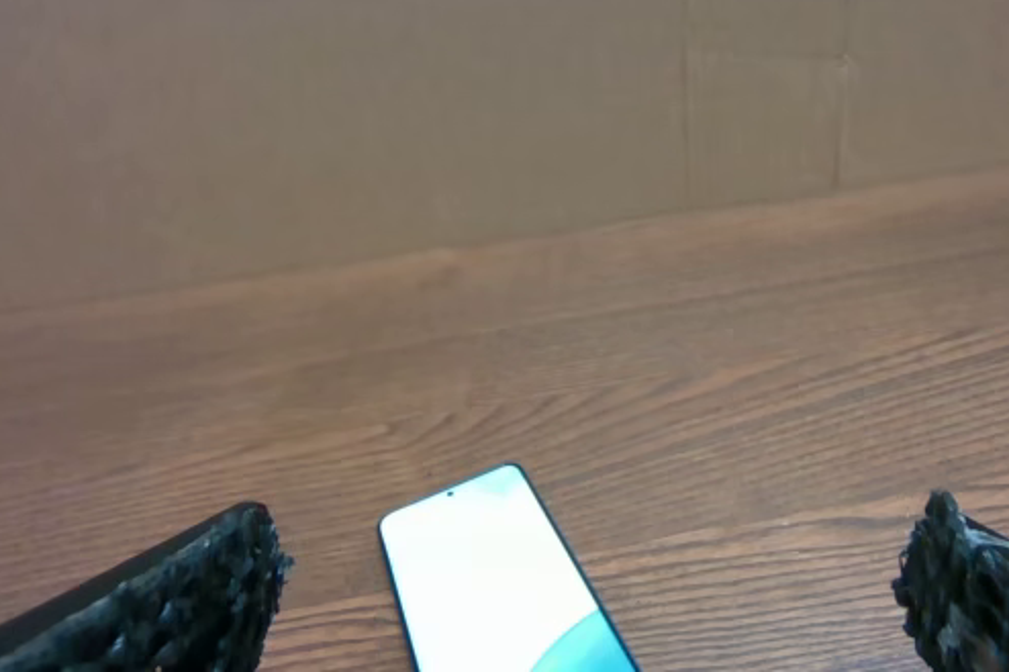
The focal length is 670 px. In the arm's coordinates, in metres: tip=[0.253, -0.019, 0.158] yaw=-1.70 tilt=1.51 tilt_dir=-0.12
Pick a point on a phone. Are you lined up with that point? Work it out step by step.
Phone: pixel (501, 607)
Where the gripper would land if lowered vertically: below the picture
Offset right in the picture ≈ -0.056 m
Offset up in the picture ≈ 0.111 m
Picture right, in the arm's axes = (cos(yaw), sin(yaw)) = (cos(-1.70), sin(-1.70)) = (-0.129, -0.992)
Picture up, in the arm's axes = (-sin(yaw), cos(yaw)) = (0.992, -0.129)
Move = offset right * picture right + offset up * picture up = -0.056 * (-0.129, -0.992) + 0.111 * (0.992, -0.129) = (0.117, 0.041) m
Goal = tip + move = (0.253, -0.019) + (0.117, 0.041) = (0.370, 0.022) m
Distance to move = sqrt(0.117^2 + 0.041^2) = 0.124 m
Lined up (within 0.02 m)? 0.124 >= 0.02, so no
